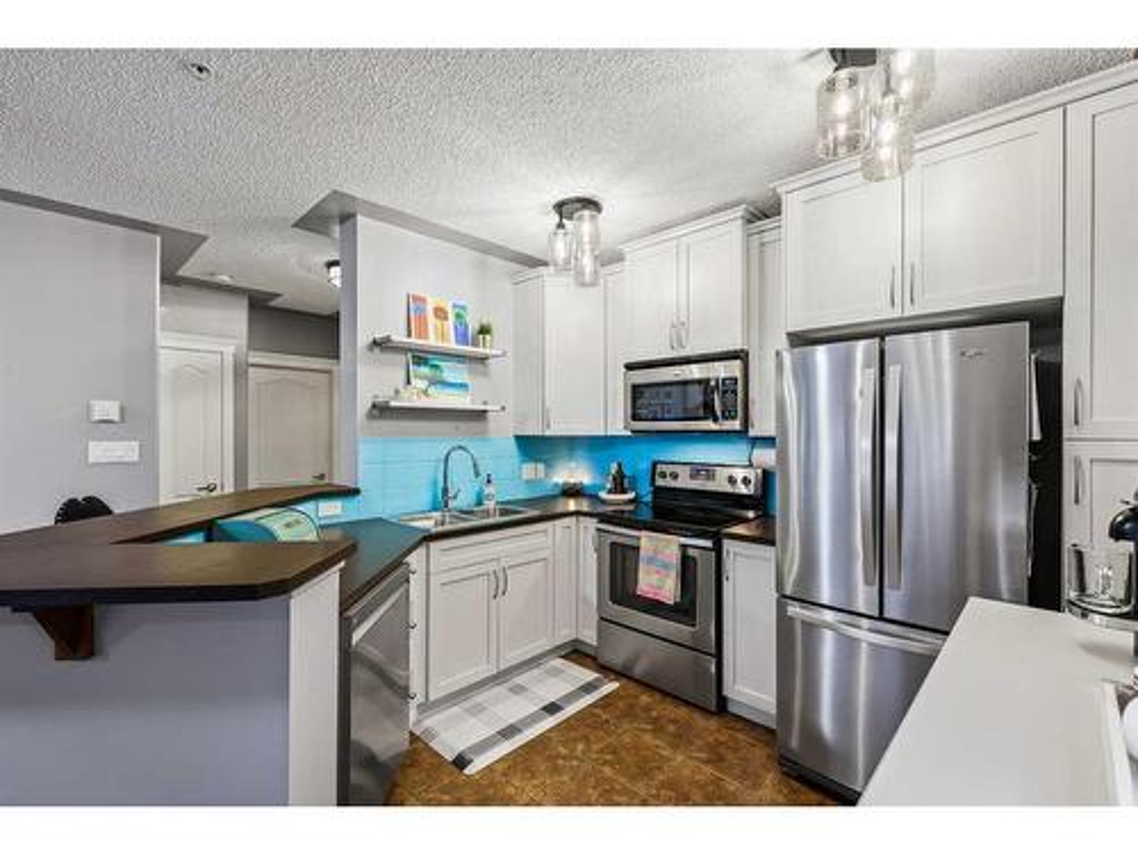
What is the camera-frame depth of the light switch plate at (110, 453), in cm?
269.1
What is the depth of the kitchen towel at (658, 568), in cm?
251.0
